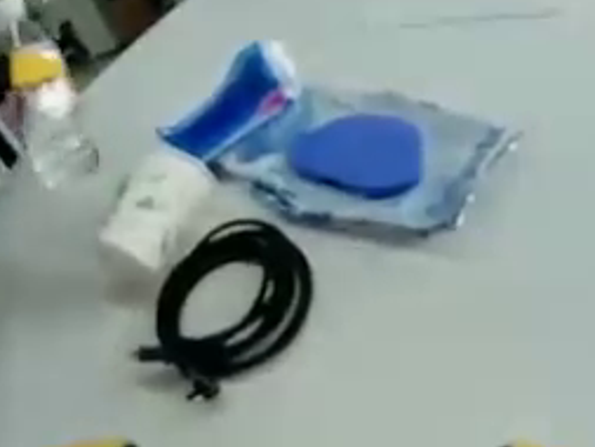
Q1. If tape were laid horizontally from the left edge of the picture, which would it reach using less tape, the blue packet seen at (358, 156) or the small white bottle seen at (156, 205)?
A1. the small white bottle

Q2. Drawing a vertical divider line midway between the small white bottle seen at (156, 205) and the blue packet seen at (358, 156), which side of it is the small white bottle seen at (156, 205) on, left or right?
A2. left

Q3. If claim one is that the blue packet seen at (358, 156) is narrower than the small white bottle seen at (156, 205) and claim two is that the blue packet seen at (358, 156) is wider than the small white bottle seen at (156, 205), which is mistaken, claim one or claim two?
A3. claim one

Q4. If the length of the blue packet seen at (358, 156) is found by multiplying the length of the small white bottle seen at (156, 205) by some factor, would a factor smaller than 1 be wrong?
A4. yes

